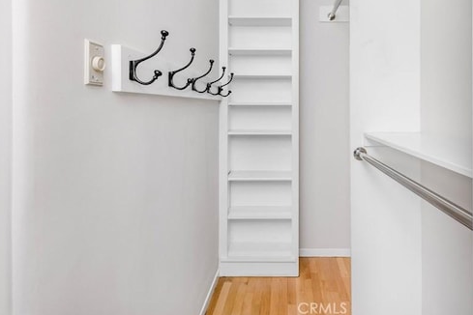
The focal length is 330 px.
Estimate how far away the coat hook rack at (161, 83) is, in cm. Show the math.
Edges: (111, 88), (222, 97)
Actual size ≈ 32.2 cm
Size in pixels = √((222 - 111)² + (97 - 88)²) = 111 px
Depth = focal length · actual size / size in pixels = 330 · 32.2 / 111 = 95.7 cm
